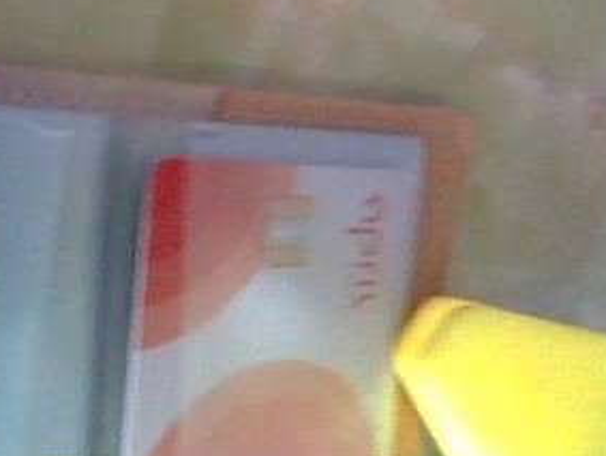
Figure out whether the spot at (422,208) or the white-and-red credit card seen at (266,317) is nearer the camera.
the white-and-red credit card seen at (266,317)
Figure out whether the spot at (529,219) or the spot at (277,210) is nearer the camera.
the spot at (277,210)
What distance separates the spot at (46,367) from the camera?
approx. 109 millimeters
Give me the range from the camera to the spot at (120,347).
approx. 117 millimeters
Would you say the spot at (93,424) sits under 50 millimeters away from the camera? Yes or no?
no
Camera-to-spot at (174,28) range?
approx. 124 millimeters
